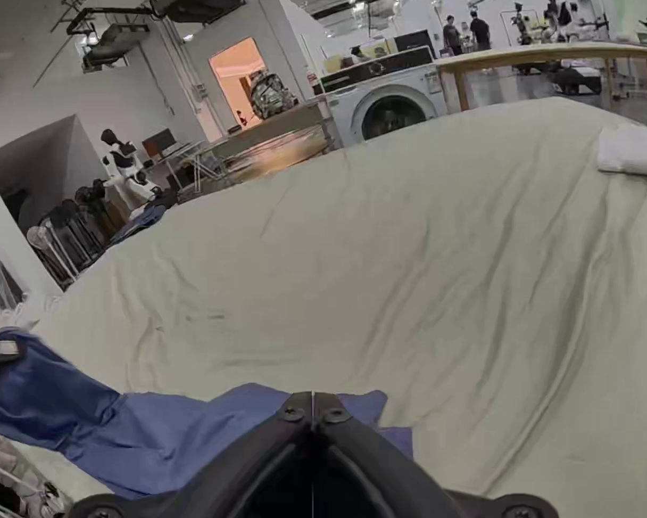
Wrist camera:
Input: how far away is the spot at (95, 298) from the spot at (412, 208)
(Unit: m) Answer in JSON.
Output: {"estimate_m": 0.879}
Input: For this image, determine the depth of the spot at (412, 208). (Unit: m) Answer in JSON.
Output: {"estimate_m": 0.514}
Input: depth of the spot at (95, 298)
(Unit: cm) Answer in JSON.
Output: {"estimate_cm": 72.3}
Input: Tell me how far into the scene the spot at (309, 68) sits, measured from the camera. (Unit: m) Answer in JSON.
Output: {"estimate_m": 5.598}
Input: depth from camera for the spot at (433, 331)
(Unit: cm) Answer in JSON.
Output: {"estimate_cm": 30.0}
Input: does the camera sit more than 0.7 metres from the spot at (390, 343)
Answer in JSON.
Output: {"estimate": false}
